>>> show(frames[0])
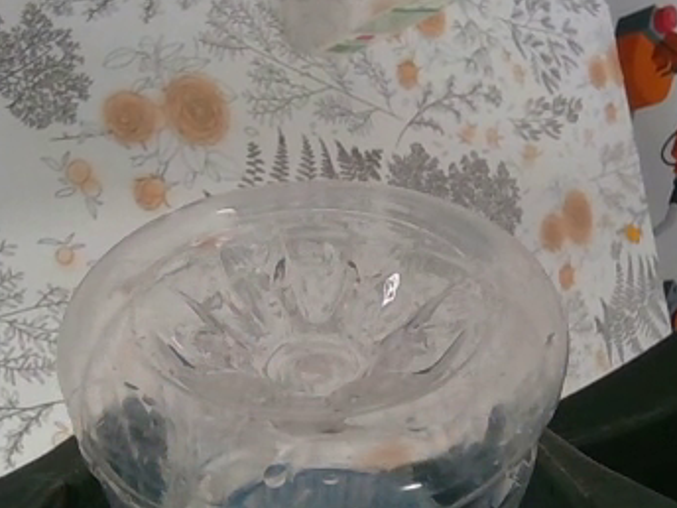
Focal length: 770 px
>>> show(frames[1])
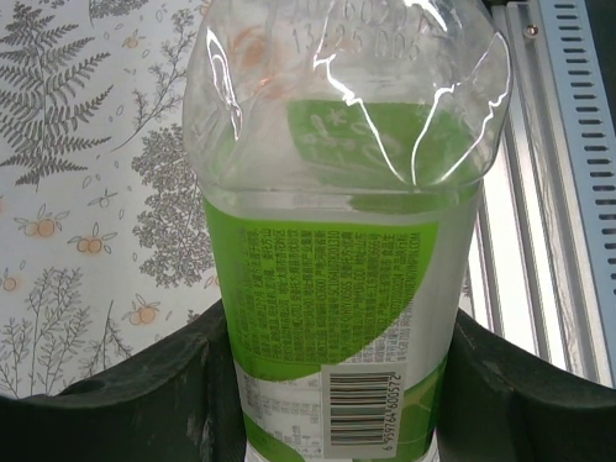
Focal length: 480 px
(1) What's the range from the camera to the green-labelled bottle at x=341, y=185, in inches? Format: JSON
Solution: {"answer_in": 2.9}
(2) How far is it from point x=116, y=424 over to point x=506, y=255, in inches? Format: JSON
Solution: {"answer_in": 12.5}
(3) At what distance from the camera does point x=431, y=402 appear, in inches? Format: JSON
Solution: {"answer_in": 4.1}
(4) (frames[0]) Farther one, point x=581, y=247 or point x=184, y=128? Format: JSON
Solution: {"answer": "point x=581, y=247"}
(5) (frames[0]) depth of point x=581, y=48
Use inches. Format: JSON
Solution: {"answer_in": 27.4}
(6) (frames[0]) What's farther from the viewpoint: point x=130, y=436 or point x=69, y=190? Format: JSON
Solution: {"answer": "point x=69, y=190"}
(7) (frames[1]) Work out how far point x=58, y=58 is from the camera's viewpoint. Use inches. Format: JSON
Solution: {"answer_in": 15.0}
